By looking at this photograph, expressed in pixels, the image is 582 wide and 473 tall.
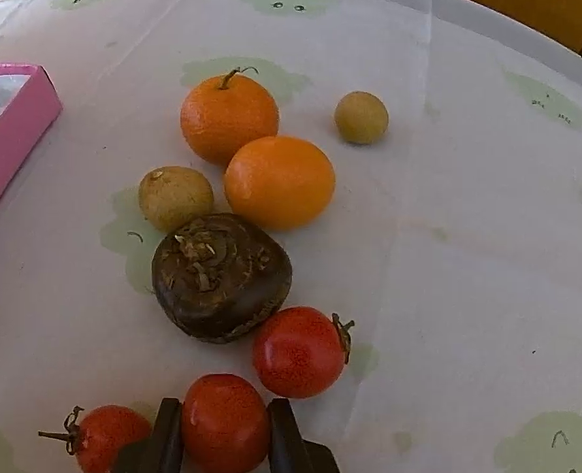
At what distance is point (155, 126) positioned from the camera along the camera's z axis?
0.179 m

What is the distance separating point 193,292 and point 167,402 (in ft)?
0.111

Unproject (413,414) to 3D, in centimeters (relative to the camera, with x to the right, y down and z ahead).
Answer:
(4.4, 5.8, 12.2)

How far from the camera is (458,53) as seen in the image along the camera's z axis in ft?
0.738

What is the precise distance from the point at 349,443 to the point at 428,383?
0.115 ft

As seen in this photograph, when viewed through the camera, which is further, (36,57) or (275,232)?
(36,57)

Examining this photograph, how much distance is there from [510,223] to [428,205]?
0.137ft

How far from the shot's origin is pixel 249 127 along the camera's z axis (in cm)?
14.9

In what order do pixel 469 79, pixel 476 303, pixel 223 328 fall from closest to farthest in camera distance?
pixel 223 328 → pixel 476 303 → pixel 469 79

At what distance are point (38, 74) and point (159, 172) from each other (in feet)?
0.315

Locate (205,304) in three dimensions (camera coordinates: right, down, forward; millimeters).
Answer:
(-25, 20, 115)

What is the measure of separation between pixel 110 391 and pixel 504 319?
0.493 feet

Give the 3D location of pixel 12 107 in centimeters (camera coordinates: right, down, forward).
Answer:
(-12.3, -6.6, 14.6)

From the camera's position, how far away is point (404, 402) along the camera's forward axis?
0.124 meters

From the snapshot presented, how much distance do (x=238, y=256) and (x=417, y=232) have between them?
0.076m

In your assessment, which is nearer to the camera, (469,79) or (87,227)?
(87,227)

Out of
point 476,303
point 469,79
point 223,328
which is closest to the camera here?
point 223,328

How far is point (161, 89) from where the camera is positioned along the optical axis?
0.633 feet

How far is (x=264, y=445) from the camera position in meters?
0.096

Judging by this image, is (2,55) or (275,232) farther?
(2,55)

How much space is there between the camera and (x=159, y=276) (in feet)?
0.401

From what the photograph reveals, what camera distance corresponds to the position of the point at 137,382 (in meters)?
0.121

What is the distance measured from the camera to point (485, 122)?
0.639ft
